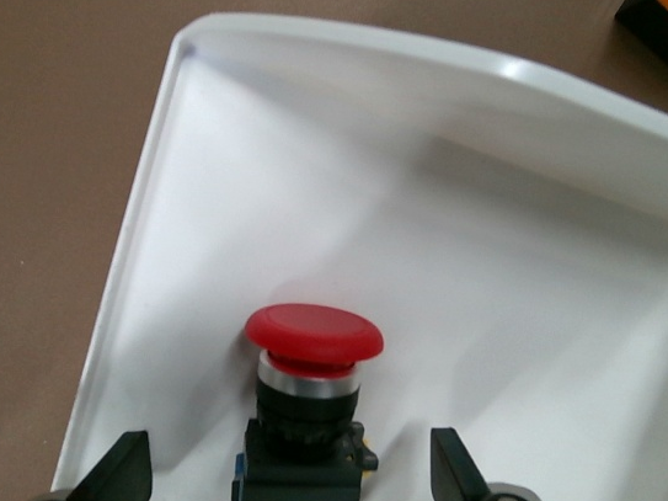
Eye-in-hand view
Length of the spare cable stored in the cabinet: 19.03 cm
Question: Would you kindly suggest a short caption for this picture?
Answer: A robot gripper poised over a red push button in a white tray.

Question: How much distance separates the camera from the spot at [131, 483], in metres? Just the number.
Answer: 0.130

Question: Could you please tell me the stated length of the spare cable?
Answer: The spare cable is stated to be 19.03 cm long.

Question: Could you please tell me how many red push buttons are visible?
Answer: One red button.

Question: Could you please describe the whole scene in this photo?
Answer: A push button with a red mushroom-shaped head, a silver collar and a black body sits in a white tray-like container on a brown surface. Two dark gripper fingers reach in from the bottom edge, one on each side of the button. Part of a dark object is also visible in the top right corner.

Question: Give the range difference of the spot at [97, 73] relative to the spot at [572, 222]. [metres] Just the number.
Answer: 0.099

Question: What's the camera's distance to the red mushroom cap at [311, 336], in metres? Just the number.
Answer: 0.133

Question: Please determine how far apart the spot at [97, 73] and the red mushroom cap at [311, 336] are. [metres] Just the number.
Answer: 0.224

